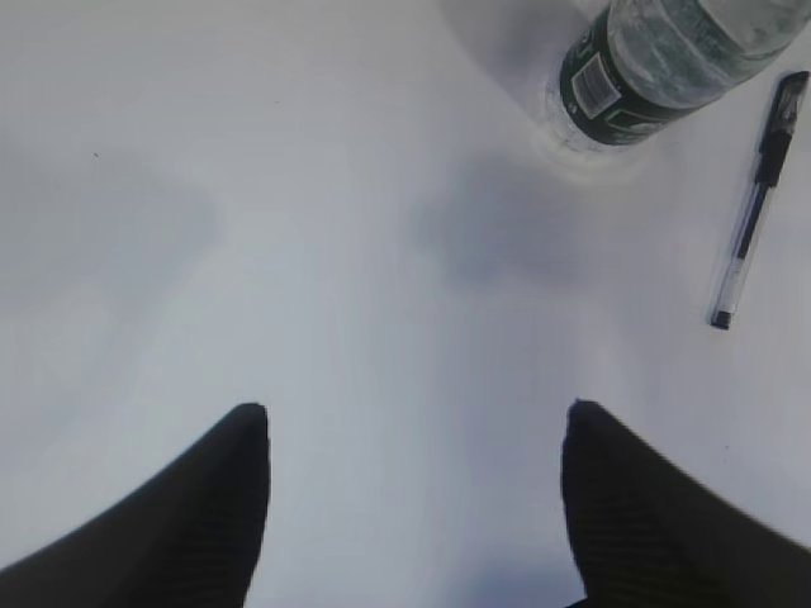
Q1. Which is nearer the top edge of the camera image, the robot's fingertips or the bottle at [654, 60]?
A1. The bottle at [654, 60].

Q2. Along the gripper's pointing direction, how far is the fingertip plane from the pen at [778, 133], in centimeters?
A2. Approx. 24.7 cm.

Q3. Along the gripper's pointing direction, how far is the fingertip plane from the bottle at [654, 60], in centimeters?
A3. Approx. 14.5 cm.

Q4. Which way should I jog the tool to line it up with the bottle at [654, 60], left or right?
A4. Right.

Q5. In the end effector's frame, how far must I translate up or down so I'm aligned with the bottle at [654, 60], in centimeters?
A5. 6.7 cm up.

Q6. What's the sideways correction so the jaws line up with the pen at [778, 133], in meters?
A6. 0.198 m to the right.

